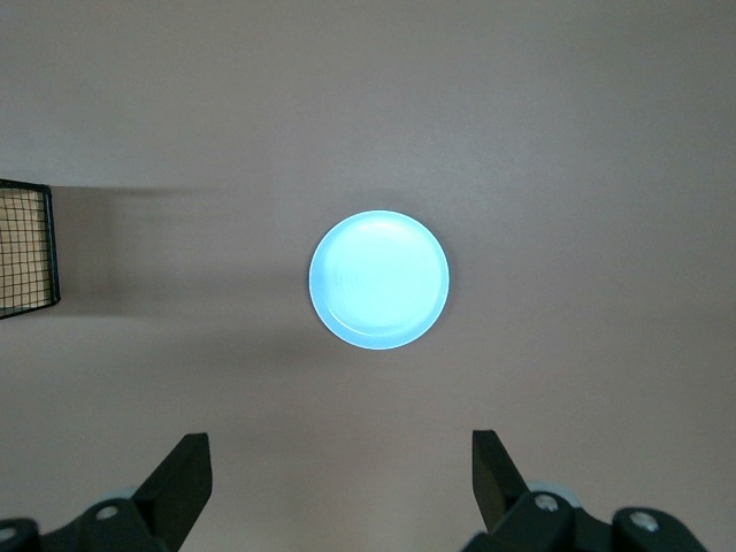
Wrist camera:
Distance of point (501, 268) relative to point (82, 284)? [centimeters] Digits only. 56.8
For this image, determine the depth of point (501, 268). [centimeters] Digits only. 60.3
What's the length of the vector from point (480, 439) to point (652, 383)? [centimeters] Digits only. 61.4
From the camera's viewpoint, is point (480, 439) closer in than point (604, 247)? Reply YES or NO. YES
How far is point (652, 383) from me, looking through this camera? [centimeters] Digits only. 62.6
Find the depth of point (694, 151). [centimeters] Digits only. 58.4
